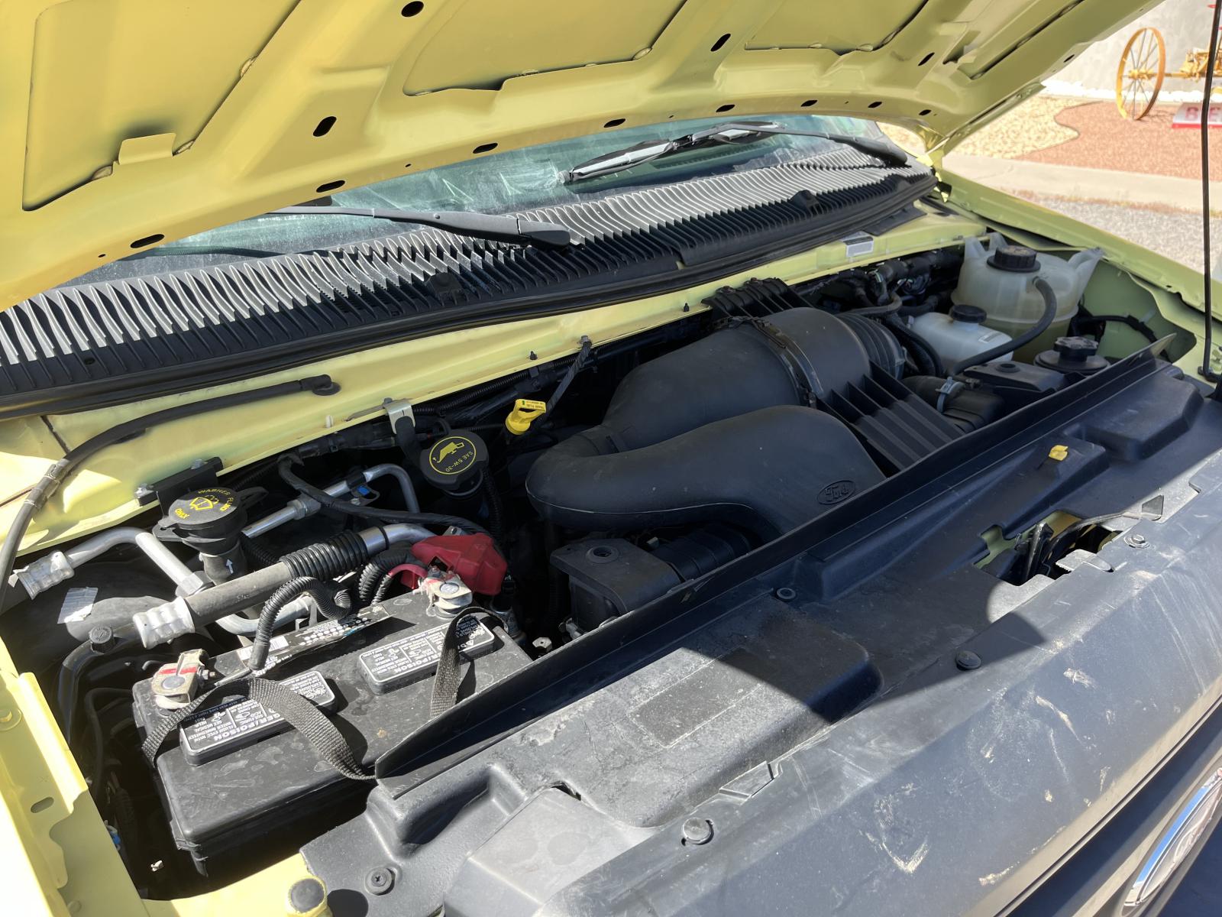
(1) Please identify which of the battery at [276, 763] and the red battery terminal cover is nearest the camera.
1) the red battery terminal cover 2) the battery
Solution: 2
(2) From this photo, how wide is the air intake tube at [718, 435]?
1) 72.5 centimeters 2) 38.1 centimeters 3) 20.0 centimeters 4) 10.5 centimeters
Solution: 3
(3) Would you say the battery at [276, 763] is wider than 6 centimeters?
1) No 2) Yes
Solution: 2
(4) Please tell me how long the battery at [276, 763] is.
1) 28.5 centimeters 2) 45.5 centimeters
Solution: 1
